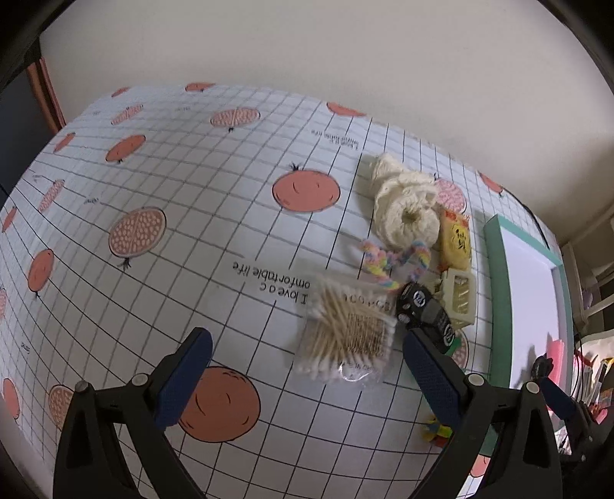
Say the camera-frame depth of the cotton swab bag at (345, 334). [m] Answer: Depth: 0.151 m.
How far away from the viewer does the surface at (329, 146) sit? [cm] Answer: Approximately 27.4 cm.
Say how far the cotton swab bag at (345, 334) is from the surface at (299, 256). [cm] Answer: Approximately 8.0 cm.
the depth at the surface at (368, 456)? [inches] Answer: Close to 5.3 in.
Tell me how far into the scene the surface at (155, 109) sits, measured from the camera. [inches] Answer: Close to 11.6 in.
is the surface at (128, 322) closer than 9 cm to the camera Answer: No
